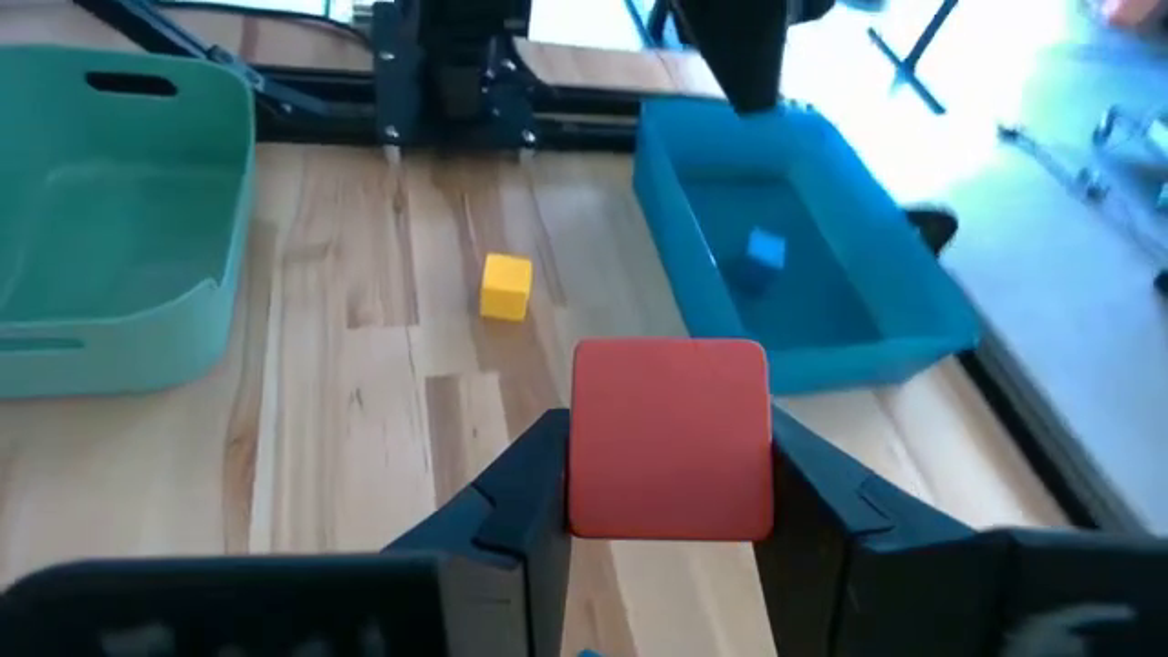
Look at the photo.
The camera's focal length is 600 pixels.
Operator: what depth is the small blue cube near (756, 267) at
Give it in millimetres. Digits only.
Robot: 445
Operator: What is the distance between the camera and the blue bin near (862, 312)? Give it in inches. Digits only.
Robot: 18.7
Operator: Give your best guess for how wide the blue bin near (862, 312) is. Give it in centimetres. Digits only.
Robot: 27.6
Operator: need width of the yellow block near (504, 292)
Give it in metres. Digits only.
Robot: 0.030
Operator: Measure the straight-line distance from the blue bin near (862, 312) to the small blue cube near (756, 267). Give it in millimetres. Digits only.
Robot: 103
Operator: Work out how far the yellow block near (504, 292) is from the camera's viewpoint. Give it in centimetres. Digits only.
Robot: 37.4
